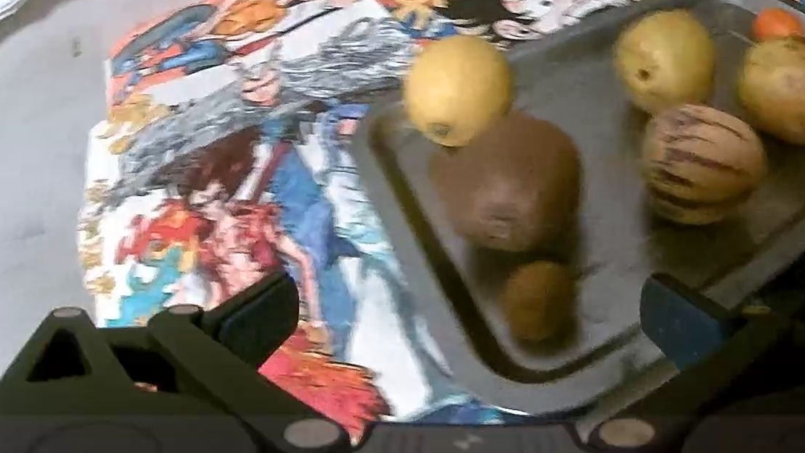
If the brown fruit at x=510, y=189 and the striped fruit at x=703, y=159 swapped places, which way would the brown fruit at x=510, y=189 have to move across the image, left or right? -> right
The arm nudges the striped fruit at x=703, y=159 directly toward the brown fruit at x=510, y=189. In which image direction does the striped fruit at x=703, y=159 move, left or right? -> left
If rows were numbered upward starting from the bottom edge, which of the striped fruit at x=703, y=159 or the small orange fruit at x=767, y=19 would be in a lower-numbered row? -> the striped fruit
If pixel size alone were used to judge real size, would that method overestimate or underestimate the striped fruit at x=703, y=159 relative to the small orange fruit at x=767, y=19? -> overestimate
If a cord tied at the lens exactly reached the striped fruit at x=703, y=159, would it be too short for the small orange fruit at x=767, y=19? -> yes
